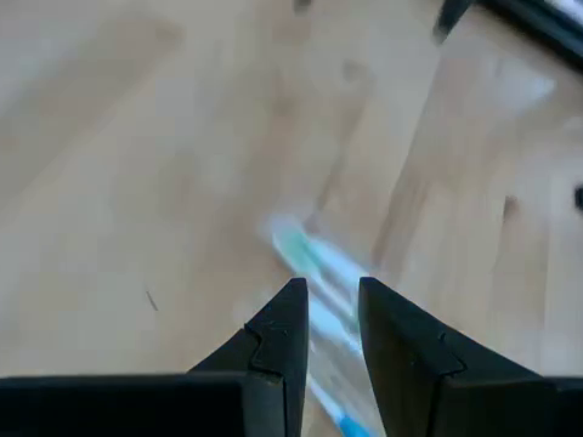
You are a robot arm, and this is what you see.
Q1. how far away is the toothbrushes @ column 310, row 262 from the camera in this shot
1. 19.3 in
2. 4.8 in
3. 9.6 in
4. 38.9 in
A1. 3. 9.6 in

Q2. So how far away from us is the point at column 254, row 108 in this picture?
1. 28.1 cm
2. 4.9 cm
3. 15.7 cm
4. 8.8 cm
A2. 1. 28.1 cm

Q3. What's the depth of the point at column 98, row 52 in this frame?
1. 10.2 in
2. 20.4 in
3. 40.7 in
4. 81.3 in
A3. 1. 10.2 in

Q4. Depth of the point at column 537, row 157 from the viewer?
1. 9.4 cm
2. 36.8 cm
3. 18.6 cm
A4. 2. 36.8 cm

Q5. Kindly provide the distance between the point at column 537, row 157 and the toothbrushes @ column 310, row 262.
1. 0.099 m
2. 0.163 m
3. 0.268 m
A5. 3. 0.268 m

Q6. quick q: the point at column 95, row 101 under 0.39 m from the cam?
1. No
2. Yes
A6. 2. Yes

